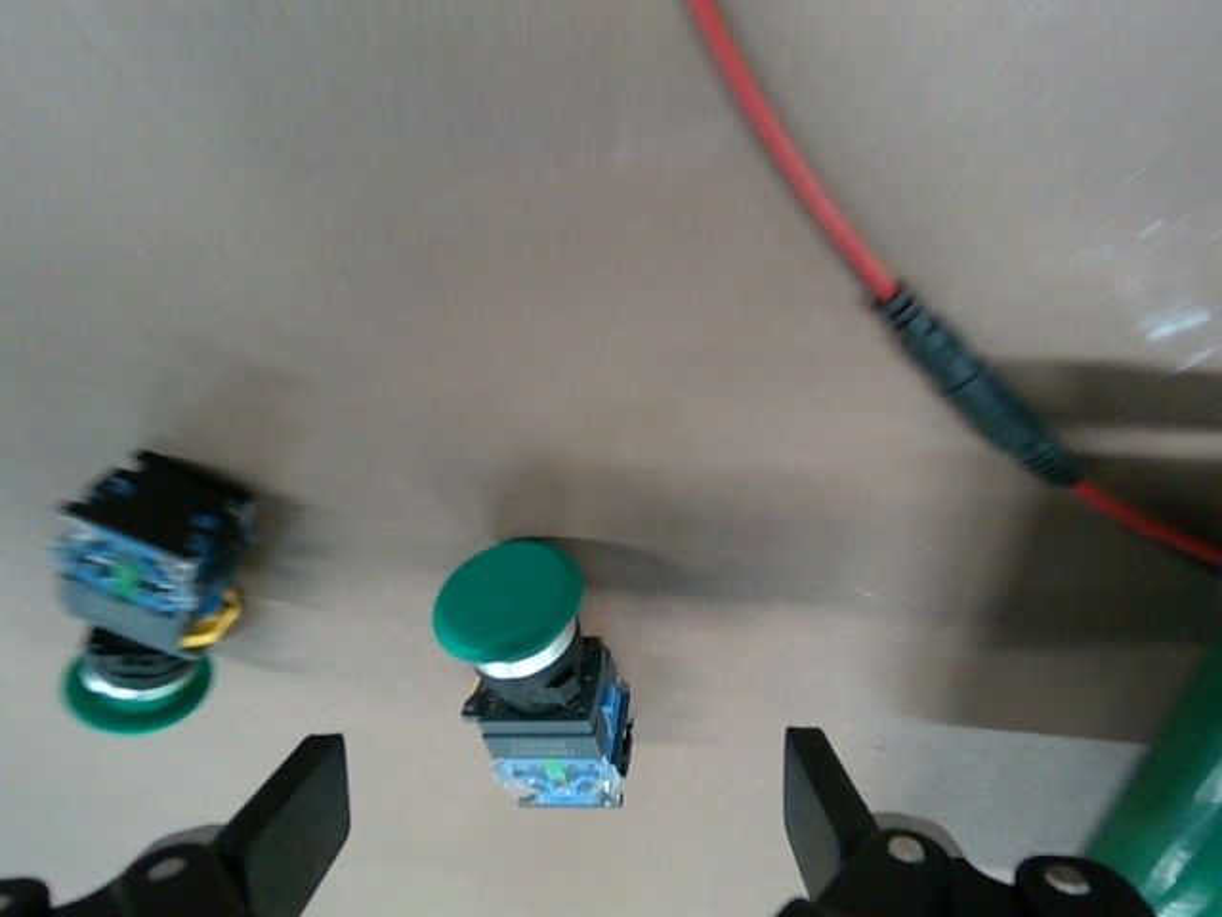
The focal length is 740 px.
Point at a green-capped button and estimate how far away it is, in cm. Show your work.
Position in the image: (510, 600)
Edges: (437, 638), (577, 568)
Apparent size = sqrt((577 - 437)^2 + (638 - 568)^2) = 157 px
True size: about 3.9 cm
Distance = focal length * true size / apparent size = 740 * 3.9 / 157 = 18.4 cm
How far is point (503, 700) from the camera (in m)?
0.198
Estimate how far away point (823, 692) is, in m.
0.214
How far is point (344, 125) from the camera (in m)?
0.145
